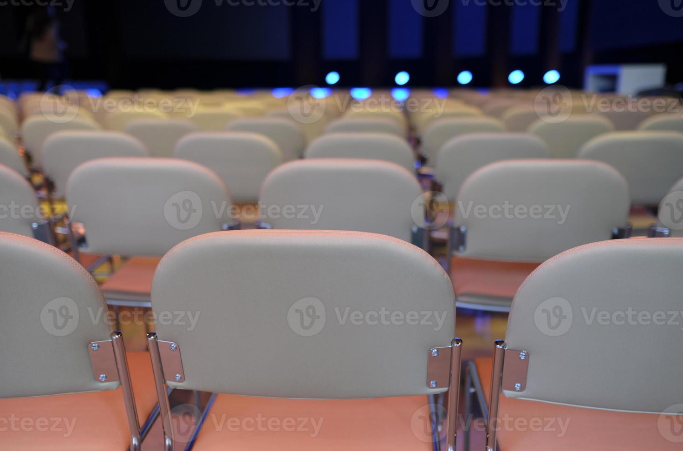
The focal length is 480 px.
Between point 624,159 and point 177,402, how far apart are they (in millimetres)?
2206

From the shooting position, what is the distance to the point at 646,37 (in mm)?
9245

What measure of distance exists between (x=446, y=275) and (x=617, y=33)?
1252 centimetres

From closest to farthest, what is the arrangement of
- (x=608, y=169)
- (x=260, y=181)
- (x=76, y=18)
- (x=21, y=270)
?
1. (x=21, y=270)
2. (x=608, y=169)
3. (x=260, y=181)
4. (x=76, y=18)

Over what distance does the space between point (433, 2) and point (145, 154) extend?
1335 centimetres

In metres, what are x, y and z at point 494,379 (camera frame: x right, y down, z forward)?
(0.30, 0.30, 0.94)

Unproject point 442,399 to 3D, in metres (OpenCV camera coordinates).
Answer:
(0.37, 0.64, 1.78)

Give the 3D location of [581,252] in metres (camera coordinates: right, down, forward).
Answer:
(0.40, 0.04, 0.79)

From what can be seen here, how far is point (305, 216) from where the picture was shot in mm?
1689

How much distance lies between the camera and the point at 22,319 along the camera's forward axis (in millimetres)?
908

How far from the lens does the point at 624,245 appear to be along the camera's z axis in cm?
78

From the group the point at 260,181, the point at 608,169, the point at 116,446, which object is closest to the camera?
the point at 116,446

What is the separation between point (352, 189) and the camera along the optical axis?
162 cm

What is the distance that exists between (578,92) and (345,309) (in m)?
9.12

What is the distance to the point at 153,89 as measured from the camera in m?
14.7

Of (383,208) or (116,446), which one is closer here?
(116,446)

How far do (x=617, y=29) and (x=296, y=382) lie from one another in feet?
41.6

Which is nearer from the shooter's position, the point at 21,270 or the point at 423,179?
the point at 21,270

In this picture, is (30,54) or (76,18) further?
(76,18)

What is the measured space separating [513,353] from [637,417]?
48cm

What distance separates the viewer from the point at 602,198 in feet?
5.09

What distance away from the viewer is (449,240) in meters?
1.70

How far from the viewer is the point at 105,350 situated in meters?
0.95
